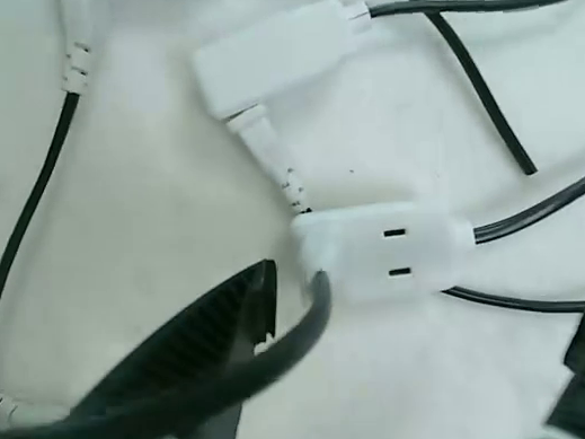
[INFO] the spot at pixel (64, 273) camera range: 0.19 metres
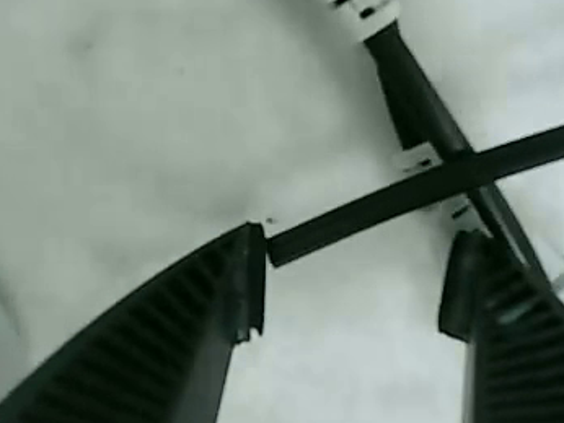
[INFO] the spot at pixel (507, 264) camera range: 0.11 metres
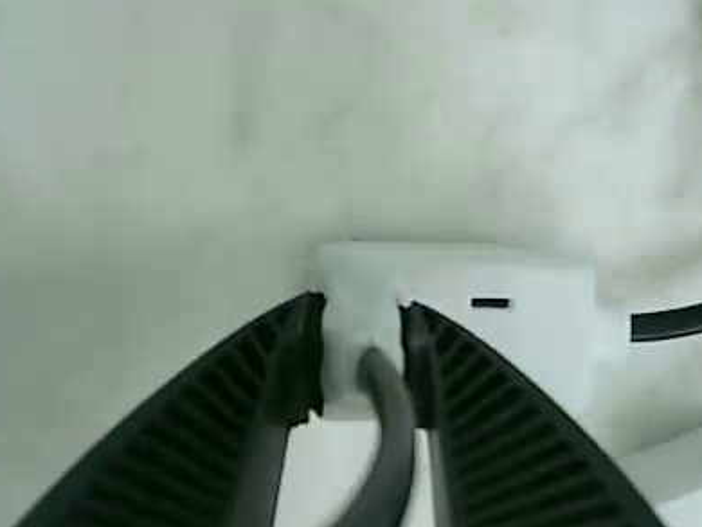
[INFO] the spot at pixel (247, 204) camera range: 0.15 metres
